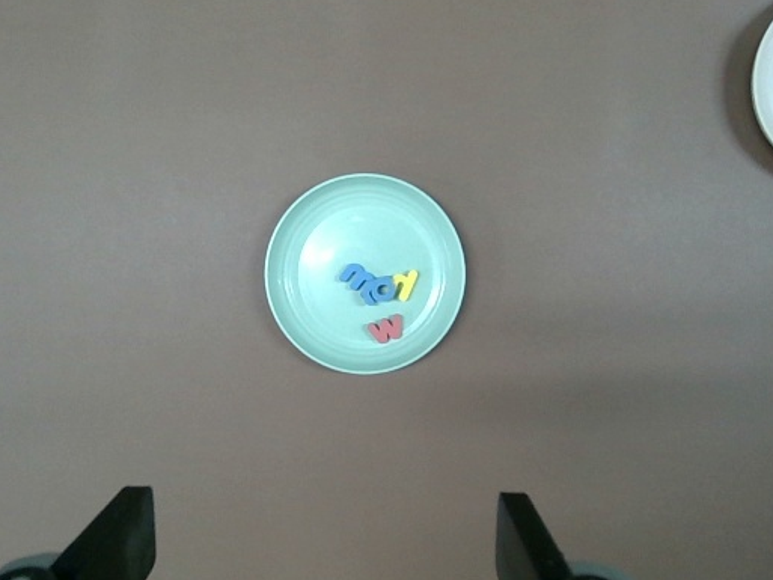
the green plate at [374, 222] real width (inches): 7.8
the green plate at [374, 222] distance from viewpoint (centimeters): 60.0
